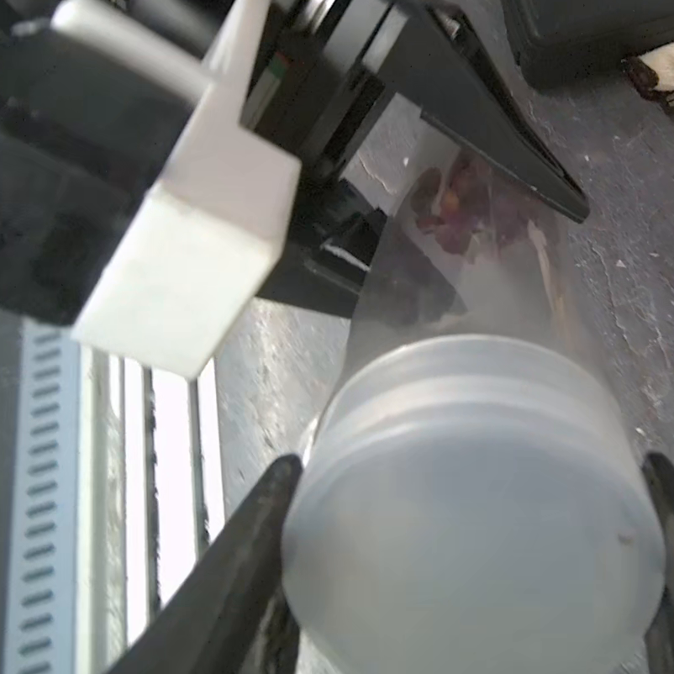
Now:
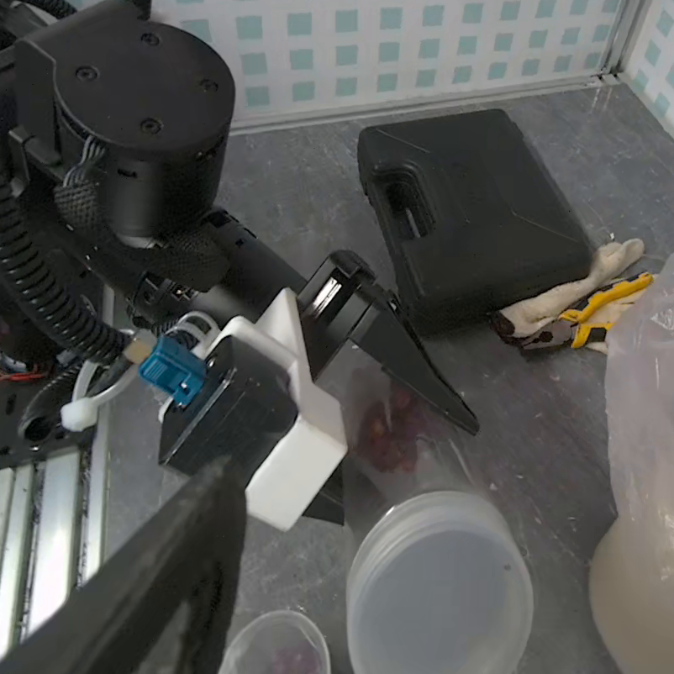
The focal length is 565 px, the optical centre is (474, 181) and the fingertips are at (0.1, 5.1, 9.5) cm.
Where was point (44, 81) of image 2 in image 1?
out of view
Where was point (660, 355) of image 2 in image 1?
out of view
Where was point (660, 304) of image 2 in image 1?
out of view
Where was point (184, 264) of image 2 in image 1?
out of view
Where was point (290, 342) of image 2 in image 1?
[222, 57]
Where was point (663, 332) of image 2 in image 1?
out of view
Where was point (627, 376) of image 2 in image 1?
out of view
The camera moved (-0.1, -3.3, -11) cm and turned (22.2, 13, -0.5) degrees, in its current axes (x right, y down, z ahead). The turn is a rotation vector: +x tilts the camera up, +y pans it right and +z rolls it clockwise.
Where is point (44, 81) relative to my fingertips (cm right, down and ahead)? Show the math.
Same point in image 1: out of view, so can't triangulate
Depth by eye ≈ 19.3 cm
Right of the camera ≈ -14.7 cm
Down from the camera ≈ -3.2 cm
From the fingertips = (right, down, depth) - fingertips = (-14.7, -3.2, 19.3) - (0.1, 5.1, 9.5) = (-14.8, -8.3, 9.8) cm
Between the fingers? no
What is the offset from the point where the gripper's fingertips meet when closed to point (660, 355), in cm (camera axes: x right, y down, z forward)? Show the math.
Same point in image 1: out of view, so can't triangulate
Depth by eye ≈ 26.5 cm
Right of the camera ≈ 8.8 cm
Down from the camera ≈ 7.6 cm
From the fingertips = (right, down, depth) - fingertips = (8.8, 7.6, 26.5) - (0.1, 5.1, 9.5) = (8.7, 2.5, 17.0) cm
Between the fingers? no
